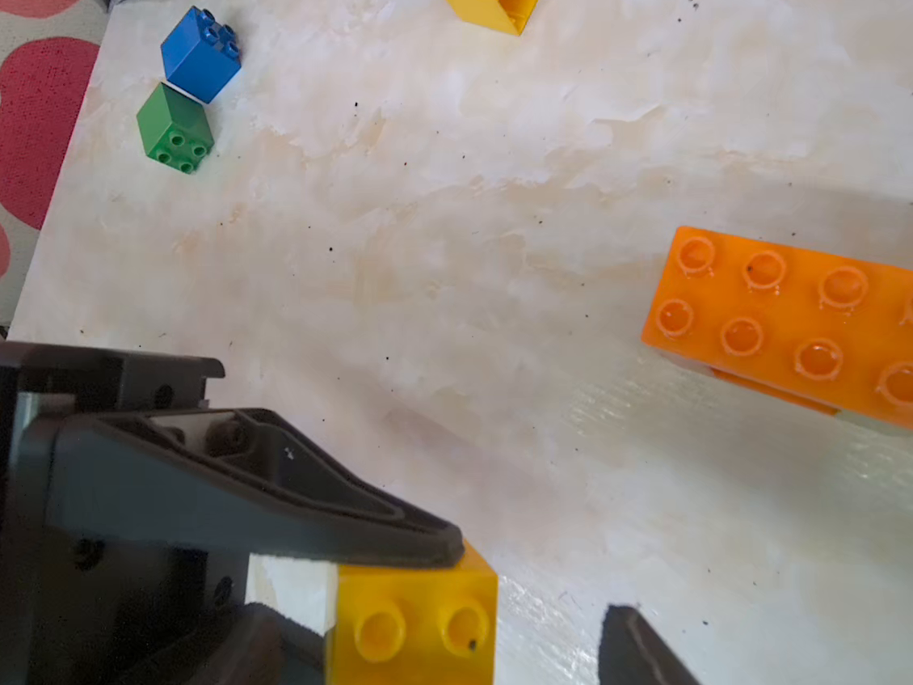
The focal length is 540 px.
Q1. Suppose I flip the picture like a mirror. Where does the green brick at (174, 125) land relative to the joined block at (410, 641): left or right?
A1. Right

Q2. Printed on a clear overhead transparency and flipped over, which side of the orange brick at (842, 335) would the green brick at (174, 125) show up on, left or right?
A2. Right

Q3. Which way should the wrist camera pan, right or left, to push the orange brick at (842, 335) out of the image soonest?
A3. Left

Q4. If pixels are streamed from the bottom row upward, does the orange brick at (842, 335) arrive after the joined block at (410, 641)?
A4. Yes

